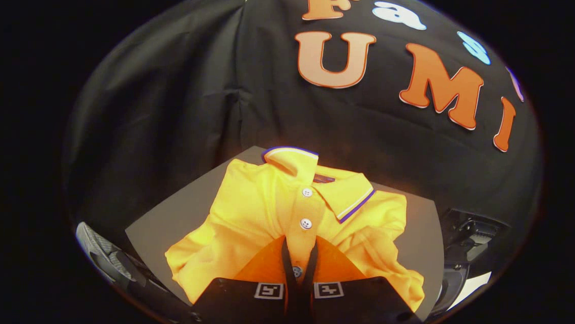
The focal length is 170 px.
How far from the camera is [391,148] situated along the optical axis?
63.3cm

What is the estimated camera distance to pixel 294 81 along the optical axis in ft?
2.33

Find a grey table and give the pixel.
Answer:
(174, 223)

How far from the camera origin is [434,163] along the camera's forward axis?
0.54 meters

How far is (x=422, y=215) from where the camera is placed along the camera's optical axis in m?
0.22

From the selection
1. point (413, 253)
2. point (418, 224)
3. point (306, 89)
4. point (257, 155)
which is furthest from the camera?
point (306, 89)

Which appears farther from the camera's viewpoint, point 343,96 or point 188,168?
point 188,168

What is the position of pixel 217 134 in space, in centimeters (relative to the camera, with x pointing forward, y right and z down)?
(87.0, -39.6, -17.9)

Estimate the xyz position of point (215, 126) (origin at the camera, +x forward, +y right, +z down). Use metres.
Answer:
(0.845, -0.398, -0.231)

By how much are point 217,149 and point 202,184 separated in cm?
65.4

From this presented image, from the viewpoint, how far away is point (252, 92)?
847 millimetres

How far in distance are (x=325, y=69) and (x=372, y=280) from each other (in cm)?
78.7

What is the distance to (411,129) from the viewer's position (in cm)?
54.9

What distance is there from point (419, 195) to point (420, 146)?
0.30m

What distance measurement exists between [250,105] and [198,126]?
0.32 m

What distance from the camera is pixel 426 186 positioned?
60.4 cm

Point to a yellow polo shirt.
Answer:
(256, 213)

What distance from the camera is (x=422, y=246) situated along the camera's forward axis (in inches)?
6.23

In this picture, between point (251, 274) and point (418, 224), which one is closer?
point (251, 274)
